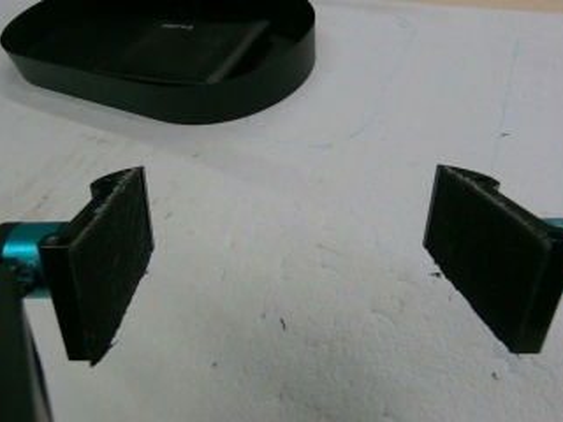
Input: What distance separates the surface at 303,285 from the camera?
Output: About 6.7 inches.
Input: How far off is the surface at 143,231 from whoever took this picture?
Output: About 4.1 inches.
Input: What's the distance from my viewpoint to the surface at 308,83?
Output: About 10.8 inches.
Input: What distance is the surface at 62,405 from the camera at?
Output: About 5.7 inches.
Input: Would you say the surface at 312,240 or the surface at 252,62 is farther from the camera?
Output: The surface at 252,62.
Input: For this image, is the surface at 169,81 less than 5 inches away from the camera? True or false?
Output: False.
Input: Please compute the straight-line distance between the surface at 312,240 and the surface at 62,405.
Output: About 5.0 inches.
